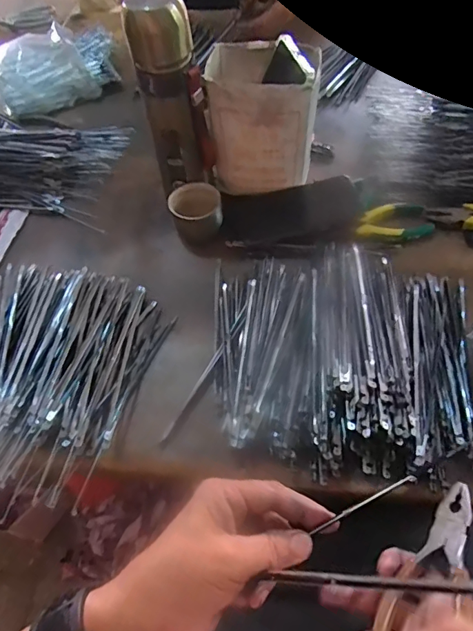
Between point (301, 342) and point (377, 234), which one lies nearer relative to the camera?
point (301, 342)

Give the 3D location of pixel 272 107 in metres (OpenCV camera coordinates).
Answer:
(0.039, -0.225, 0.496)

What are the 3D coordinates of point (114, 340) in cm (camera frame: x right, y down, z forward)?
(-13.3, 2.7, 49.9)

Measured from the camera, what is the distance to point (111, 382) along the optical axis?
1.551 ft

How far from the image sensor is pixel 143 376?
48.4 cm

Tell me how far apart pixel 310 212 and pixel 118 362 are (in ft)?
1.098

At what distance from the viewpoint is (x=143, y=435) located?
45.3 centimetres

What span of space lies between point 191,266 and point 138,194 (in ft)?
0.482

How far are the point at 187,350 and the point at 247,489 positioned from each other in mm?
228

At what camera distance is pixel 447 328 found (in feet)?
1.597

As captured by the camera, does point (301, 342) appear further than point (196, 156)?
No

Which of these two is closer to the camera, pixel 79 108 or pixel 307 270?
pixel 307 270

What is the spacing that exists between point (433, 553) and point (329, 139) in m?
0.565

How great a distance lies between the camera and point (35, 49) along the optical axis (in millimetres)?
765

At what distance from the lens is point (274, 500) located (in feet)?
0.947

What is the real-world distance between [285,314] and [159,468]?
7.85 inches

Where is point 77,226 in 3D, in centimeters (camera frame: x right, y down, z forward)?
(-21.4, -11.9, 61.6)

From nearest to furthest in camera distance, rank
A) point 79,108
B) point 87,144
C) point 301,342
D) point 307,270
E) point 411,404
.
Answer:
point 411,404
point 301,342
point 307,270
point 87,144
point 79,108

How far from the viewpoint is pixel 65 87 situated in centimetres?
75.1

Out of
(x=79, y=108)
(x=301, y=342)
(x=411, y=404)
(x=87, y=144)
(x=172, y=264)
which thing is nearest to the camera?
(x=411, y=404)

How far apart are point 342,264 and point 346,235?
56 mm

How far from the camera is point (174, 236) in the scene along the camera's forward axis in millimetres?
589

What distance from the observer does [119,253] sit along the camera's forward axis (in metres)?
0.586
